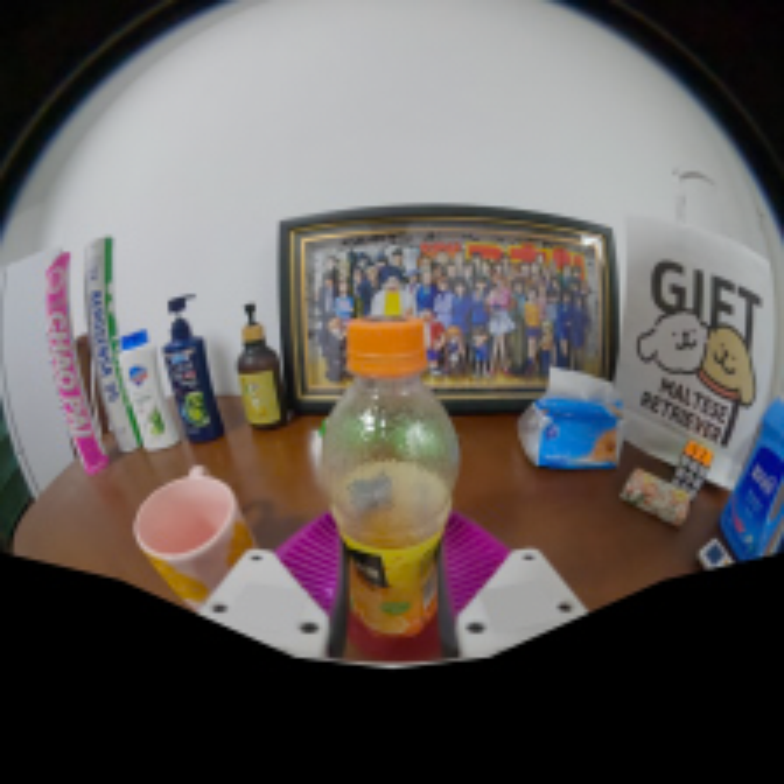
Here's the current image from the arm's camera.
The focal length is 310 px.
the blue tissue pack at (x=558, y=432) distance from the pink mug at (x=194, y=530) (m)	0.413
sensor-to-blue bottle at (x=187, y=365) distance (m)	0.395
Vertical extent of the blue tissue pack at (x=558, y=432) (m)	0.084
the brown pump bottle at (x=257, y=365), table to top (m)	0.159
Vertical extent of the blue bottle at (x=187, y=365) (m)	0.188
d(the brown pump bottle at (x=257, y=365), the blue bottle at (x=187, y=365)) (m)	0.118
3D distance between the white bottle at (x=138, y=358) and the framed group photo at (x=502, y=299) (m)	0.612
